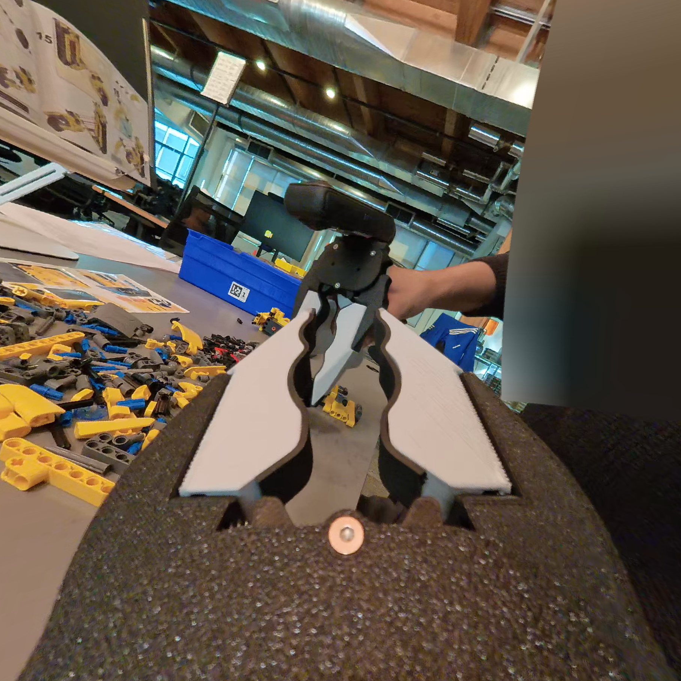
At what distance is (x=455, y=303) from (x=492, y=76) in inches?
111.69

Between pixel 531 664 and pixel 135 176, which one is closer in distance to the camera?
pixel 531 664

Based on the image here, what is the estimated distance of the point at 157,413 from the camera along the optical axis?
21.7 centimetres

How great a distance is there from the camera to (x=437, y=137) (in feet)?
13.604

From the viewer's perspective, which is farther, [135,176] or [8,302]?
[135,176]

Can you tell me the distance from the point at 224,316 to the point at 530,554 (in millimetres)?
552

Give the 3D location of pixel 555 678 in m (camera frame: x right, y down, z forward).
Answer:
(0.027, 0.043, 0.037)

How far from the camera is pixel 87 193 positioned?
10.401 ft

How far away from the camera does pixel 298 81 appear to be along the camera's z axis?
4.527 meters

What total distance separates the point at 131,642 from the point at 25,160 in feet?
18.458

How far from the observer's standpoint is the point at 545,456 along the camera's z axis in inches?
2.69

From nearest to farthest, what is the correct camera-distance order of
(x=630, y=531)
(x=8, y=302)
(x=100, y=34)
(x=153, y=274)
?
(x=630, y=531) → (x=8, y=302) → (x=100, y=34) → (x=153, y=274)

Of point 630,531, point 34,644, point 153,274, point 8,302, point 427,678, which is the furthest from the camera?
point 153,274

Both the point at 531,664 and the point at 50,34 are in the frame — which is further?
the point at 50,34

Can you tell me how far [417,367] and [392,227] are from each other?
0.743 ft

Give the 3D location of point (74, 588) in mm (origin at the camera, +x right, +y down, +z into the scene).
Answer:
(-43, 40, 50)

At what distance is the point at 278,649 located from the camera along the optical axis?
40 millimetres

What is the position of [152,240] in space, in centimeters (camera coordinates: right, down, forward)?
(-131.8, -70.6, 218.3)

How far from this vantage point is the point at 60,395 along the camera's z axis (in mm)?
191

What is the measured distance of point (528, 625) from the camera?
0.136ft

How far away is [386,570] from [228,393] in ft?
0.195

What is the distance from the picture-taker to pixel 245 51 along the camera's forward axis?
4357 mm

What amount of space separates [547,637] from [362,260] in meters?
0.267
